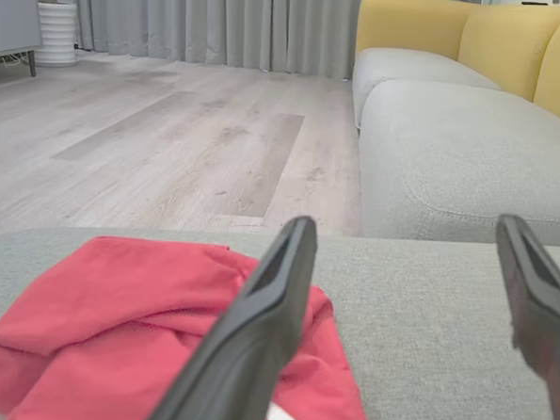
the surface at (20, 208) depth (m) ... 1.339
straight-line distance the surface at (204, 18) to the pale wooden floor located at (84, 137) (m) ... 2.020
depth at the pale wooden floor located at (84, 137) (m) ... 1.878
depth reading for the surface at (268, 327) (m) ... 0.078
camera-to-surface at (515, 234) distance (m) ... 0.091
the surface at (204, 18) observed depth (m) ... 3.543
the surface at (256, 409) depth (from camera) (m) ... 0.073
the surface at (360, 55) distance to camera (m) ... 2.660
